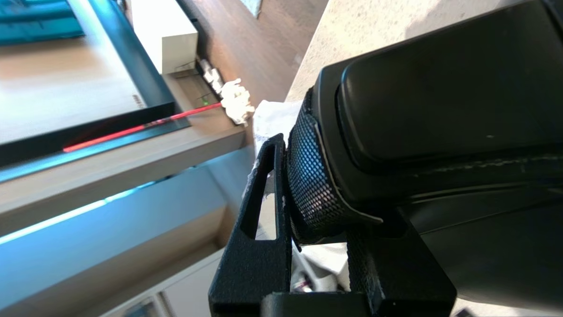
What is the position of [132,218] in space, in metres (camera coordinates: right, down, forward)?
(-1.538, 0.612, 3.123)

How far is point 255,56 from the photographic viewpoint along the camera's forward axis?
2171 mm

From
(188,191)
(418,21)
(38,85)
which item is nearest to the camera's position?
(418,21)

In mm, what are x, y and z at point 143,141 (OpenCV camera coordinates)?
(-1029, -126, 2262)

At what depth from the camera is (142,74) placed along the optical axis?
262.4 centimetres

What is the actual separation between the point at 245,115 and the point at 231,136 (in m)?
0.225

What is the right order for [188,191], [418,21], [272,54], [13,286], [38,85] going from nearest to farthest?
1. [418,21]
2. [272,54]
3. [38,85]
4. [13,286]
5. [188,191]

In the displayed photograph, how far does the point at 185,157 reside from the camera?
239.8cm

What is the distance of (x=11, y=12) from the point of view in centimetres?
239.1

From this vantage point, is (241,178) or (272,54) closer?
(272,54)

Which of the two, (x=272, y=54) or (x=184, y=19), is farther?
(x=184, y=19)

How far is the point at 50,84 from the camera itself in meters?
2.264

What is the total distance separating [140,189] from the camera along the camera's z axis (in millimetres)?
3248

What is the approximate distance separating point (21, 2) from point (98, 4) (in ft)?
1.877

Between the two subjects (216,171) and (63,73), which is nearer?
(63,73)

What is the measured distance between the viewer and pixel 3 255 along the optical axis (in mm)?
2547

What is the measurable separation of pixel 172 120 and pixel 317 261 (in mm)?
2148

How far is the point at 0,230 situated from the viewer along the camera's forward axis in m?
1.785

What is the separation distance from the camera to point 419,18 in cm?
34.4

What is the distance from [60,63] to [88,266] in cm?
176.4

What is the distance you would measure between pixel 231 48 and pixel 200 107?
1.878 feet

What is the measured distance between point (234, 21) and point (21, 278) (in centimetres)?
272.4

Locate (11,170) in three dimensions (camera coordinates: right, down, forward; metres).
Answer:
(-1.743, 0.075, 1.958)
